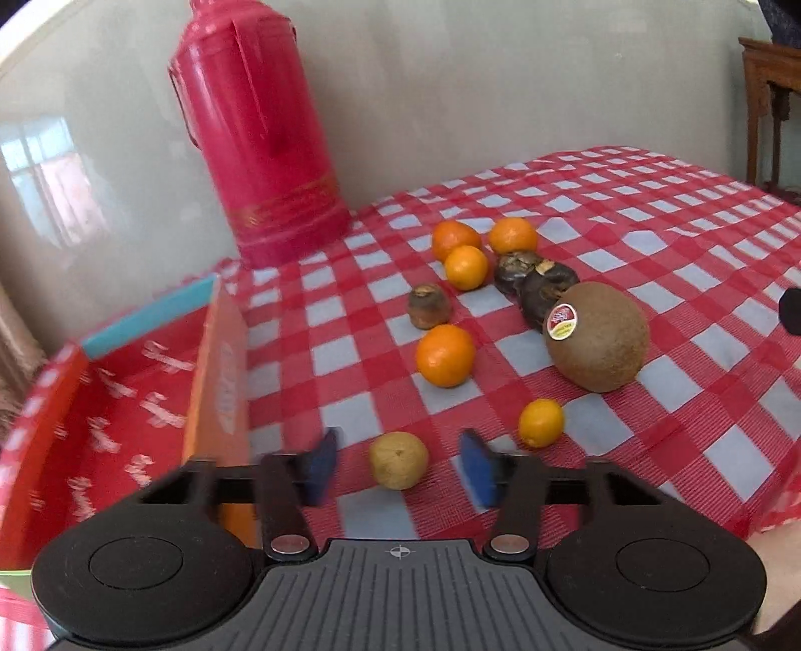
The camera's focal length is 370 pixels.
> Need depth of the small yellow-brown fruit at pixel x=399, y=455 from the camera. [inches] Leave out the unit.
5.9
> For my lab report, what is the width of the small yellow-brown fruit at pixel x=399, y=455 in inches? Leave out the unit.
1.0
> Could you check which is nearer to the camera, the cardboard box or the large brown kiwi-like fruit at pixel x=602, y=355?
large brown kiwi-like fruit
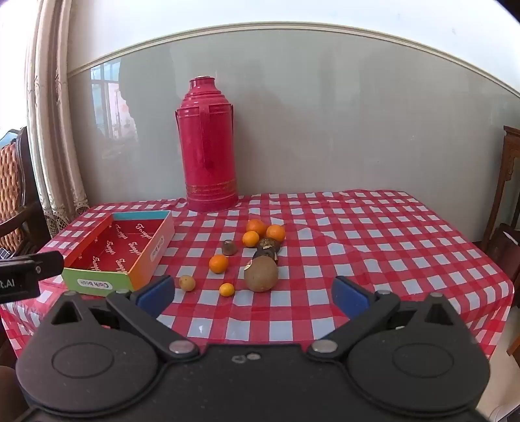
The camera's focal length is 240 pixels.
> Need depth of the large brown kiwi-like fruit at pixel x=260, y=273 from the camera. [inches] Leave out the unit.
13.7
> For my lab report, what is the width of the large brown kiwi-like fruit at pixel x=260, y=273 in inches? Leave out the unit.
2.0
